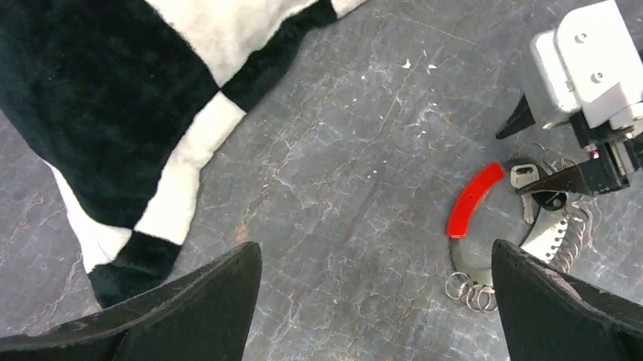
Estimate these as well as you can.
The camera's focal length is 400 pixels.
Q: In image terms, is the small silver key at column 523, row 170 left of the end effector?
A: No.
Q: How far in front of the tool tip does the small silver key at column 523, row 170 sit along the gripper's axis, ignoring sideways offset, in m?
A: 0.170 m.
